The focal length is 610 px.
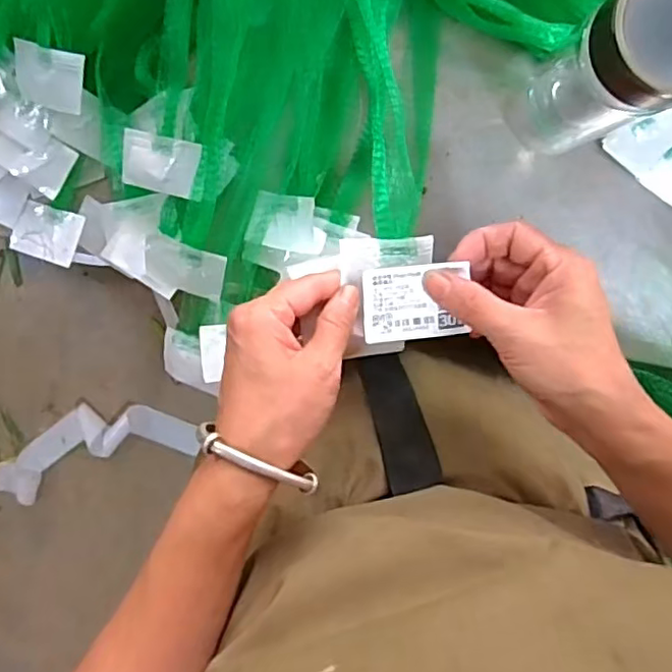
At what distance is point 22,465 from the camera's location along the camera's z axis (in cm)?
134.3

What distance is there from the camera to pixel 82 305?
126.9 centimetres

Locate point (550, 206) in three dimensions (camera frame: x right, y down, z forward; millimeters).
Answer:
(167, -104, 456)

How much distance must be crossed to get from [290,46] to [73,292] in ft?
3.262

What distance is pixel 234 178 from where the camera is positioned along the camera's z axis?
436 millimetres

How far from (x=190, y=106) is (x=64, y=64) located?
0.086 m

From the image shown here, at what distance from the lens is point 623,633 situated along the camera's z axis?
22.6cm

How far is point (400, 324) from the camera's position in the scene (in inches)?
13.06

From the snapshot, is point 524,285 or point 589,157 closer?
point 524,285

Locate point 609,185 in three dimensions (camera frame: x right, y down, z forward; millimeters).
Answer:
(212, -119, 450)

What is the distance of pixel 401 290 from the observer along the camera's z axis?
1.067ft

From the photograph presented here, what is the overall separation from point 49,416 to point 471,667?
1.284m

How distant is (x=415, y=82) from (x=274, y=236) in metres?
0.158

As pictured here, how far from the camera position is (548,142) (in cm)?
44.3

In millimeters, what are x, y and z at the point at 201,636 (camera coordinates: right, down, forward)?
(-61, 134, 312)

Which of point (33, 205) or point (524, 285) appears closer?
point (524, 285)

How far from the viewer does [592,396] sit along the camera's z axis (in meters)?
0.290

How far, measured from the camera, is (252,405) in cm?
29.9

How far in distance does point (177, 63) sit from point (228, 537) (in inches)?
11.60

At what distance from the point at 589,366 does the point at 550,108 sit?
24.2cm
